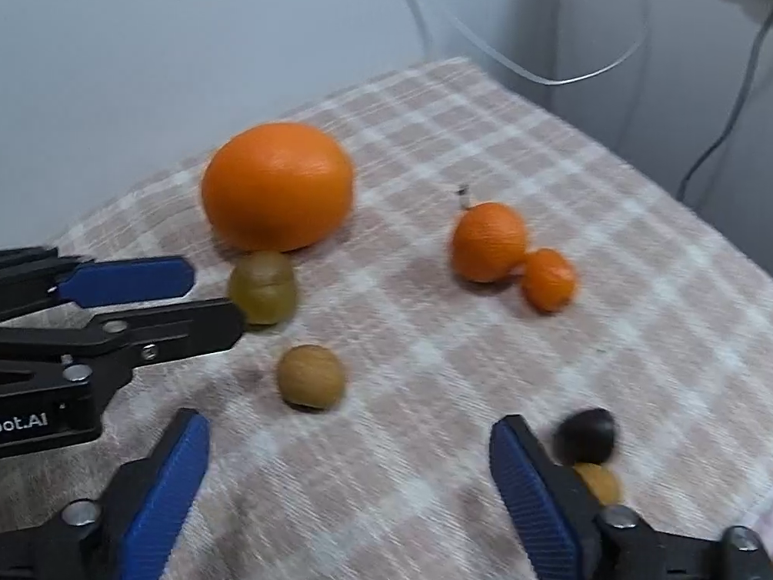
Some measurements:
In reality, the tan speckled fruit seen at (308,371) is 2.6 centimeters wide.
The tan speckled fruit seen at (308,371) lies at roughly 17.5 centimeters from the camera.
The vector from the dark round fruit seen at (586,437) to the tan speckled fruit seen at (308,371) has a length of 10.5 centimeters.
